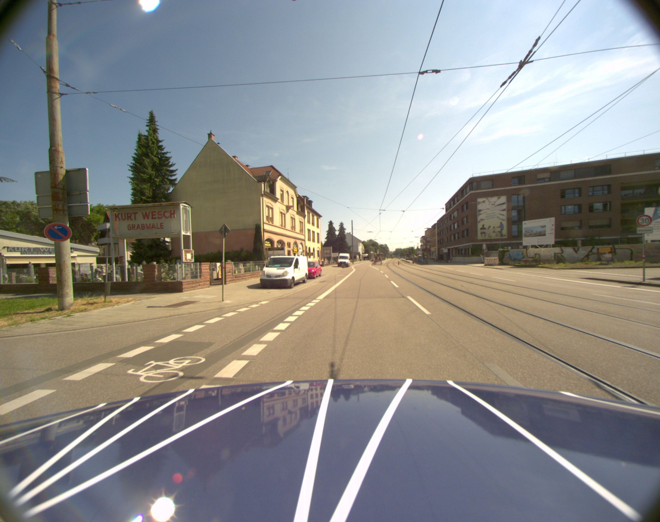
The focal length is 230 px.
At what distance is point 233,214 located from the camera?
1063 inches

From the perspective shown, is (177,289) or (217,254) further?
(217,254)

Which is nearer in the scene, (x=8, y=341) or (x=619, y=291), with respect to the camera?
(x=8, y=341)

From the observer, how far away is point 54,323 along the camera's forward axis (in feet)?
21.4

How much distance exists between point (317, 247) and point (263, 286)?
3695 cm

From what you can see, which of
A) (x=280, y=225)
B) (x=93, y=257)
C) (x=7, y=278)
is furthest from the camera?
(x=280, y=225)

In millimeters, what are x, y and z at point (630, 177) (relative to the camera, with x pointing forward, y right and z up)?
(39168, 50582, 14560)

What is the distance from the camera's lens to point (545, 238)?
26.9 meters

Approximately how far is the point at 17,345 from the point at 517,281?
801 inches

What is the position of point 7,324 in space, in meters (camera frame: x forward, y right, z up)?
(6.23, -8.71, -1.63)

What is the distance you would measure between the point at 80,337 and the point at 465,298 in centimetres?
1147

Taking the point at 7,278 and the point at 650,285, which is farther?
the point at 7,278

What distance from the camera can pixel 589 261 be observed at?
2445 centimetres

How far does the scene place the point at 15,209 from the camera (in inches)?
1536

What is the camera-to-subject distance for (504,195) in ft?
149

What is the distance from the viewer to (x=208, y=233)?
27694 millimetres

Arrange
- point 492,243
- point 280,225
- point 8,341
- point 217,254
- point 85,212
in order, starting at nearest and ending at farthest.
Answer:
1. point 8,341
2. point 85,212
3. point 217,254
4. point 280,225
5. point 492,243

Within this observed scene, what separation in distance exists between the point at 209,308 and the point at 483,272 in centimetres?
2246

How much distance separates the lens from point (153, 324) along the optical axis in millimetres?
6353

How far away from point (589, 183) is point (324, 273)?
167 ft

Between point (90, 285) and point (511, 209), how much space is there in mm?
58903

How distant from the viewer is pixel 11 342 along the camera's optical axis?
512cm

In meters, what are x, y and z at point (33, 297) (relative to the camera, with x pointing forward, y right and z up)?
(11.68, -14.99, -1.71)
